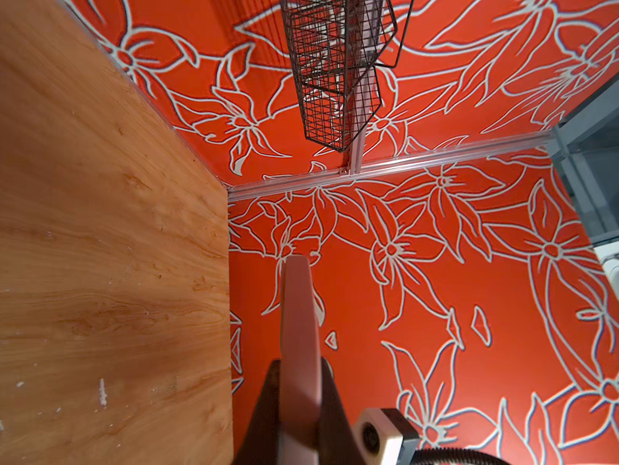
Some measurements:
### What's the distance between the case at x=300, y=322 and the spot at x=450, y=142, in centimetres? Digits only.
82.7

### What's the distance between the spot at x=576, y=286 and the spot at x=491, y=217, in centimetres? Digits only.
22.7

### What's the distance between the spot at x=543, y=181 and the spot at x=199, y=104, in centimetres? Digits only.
89.5

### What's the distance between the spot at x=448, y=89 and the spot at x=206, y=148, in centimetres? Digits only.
55.5

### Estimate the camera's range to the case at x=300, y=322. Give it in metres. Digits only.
0.080

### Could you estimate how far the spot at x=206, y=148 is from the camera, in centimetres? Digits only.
62.1

